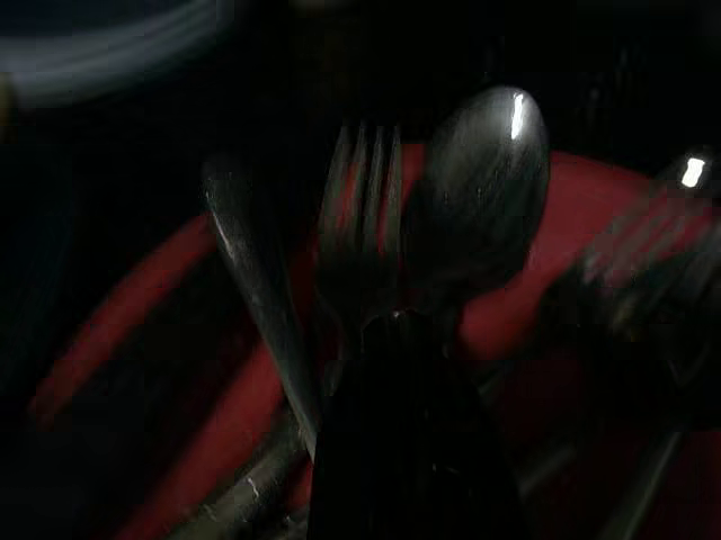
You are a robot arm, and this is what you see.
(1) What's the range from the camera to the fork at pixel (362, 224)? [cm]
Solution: Close to 12.0 centimetres.
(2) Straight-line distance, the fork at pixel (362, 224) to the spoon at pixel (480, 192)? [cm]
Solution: Around 3.3 centimetres.
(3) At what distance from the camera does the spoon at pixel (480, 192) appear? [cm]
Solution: 12.2 centimetres from the camera.
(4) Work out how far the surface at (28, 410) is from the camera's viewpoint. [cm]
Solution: Approximately 11.0 centimetres.
